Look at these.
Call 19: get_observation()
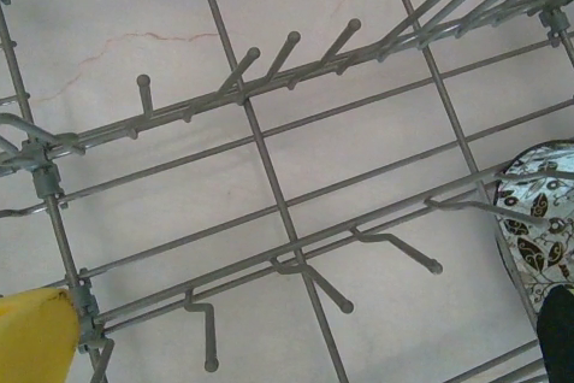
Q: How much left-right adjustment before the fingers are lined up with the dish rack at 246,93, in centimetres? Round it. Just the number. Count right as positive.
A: -3
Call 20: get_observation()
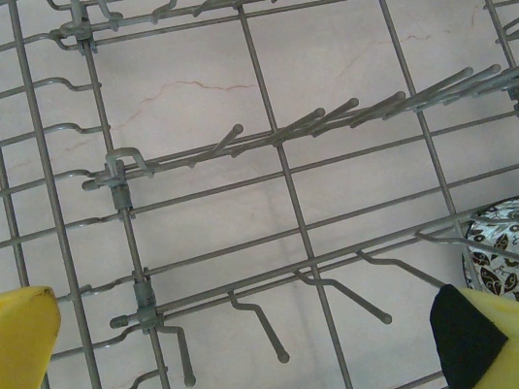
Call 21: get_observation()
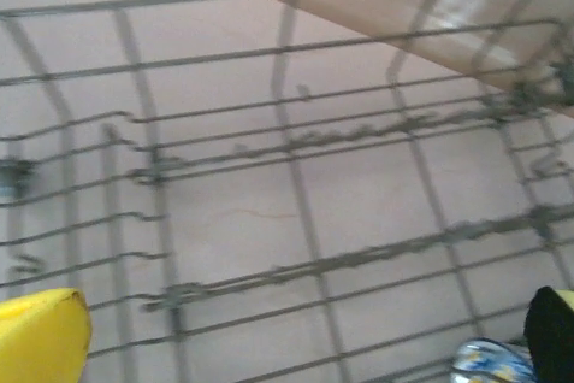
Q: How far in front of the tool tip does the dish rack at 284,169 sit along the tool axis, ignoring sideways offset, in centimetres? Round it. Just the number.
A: 29
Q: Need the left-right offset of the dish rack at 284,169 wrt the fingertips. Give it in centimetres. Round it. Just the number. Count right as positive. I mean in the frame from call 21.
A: -2
